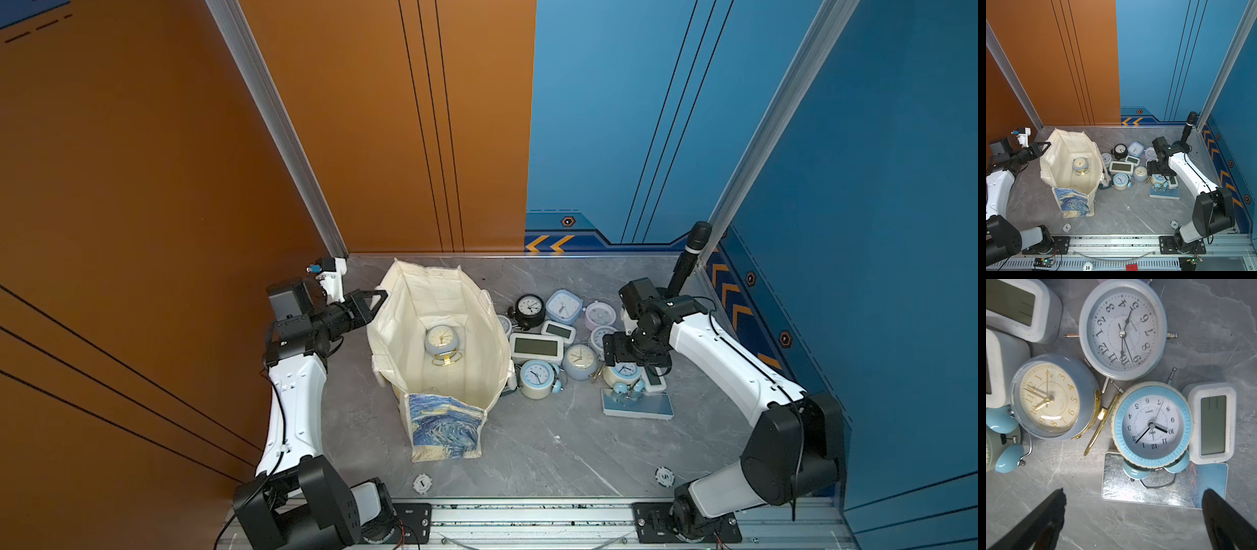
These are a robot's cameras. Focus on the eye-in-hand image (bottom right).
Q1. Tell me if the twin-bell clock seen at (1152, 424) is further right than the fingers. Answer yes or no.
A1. yes

